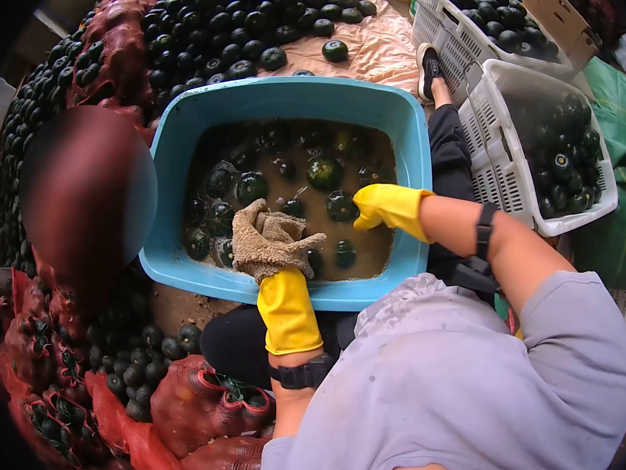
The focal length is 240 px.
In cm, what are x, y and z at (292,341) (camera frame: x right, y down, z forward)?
(-3.2, 15.3, 32.3)

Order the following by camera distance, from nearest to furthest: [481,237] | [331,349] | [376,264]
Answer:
[481,237]
[331,349]
[376,264]

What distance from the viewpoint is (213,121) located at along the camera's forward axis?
54.8cm

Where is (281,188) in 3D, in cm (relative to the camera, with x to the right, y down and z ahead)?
(-7.5, -11.1, 56.7)

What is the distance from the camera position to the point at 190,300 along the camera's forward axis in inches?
29.76

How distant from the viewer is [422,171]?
40.0cm

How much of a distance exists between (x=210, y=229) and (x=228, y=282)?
6.36 inches

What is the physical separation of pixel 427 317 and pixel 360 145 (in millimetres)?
420

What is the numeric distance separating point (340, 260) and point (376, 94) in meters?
0.400

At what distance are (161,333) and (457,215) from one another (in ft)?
3.181

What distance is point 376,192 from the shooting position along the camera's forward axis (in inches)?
16.56

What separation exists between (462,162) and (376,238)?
0.948ft

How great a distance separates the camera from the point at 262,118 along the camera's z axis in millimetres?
552

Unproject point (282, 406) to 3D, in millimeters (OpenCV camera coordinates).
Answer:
(-49, 251, 287)

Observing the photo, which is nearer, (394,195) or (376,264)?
(394,195)

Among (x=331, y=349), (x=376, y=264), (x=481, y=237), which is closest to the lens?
(x=481, y=237)

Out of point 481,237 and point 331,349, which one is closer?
point 481,237

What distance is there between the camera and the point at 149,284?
0.748 metres

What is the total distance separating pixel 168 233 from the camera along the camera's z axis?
514 mm

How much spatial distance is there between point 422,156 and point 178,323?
2.988ft

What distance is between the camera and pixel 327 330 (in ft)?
1.367

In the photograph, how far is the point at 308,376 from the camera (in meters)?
0.305
